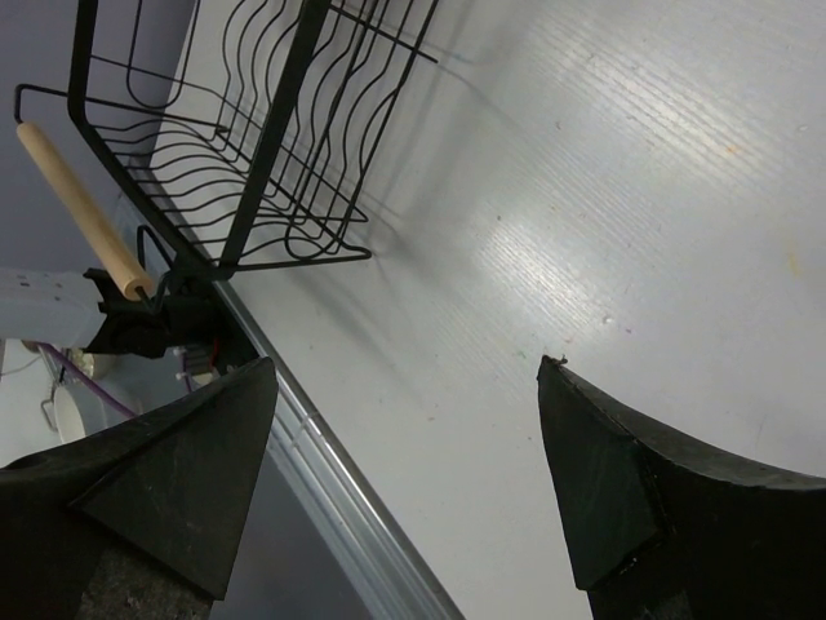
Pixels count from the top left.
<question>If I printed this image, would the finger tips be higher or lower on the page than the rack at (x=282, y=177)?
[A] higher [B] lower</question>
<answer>B</answer>
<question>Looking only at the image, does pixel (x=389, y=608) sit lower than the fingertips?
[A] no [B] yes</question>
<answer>B</answer>
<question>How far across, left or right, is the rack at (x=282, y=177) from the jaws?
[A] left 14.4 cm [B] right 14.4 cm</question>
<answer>A</answer>
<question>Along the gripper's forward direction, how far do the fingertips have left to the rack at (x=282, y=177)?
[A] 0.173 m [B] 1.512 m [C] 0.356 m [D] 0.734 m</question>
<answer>C</answer>
